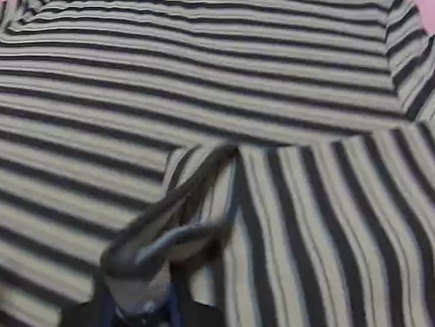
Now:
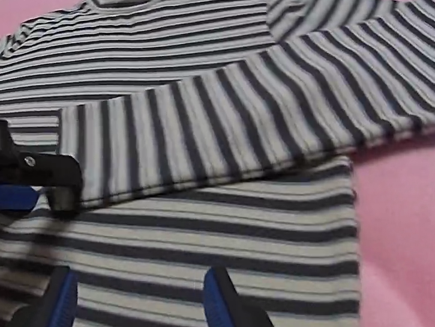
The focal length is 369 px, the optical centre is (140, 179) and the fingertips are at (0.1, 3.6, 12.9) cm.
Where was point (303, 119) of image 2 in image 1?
out of view
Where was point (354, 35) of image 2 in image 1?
out of view
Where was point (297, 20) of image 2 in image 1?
[426, 83]
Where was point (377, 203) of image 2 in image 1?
out of view
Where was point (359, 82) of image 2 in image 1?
out of view
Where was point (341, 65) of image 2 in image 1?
out of view
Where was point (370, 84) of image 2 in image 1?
out of view
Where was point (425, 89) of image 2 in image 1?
out of view
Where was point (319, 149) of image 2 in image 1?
out of view
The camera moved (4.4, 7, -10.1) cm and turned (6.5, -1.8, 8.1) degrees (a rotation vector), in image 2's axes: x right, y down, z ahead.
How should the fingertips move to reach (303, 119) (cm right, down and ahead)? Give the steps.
Same point in image 1: out of view, so can't triangulate
Depth ≈ 20.5 cm
Right of the camera ≈ 9.9 cm
Down from the camera ≈ -3.6 cm
Offset = (right, down, depth) - fingertips = (9.9, -3.6, 20.5) - (0.1, 3.6, 12.9) = (9.8, -7.2, 7.6) cm
Between the fingers? no
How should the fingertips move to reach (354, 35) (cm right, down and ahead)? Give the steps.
Same point in image 1: out of view, so can't triangulate
Depth ≈ 24.0 cm
Right of the camera ≈ 16.9 cm
Down from the camera ≈ -11.3 cm
Offset = (right, down, depth) - fingertips = (16.9, -11.3, 24.0) - (0.1, 3.6, 12.9) = (16.8, -14.9, 11.1) cm
Between the fingers? no
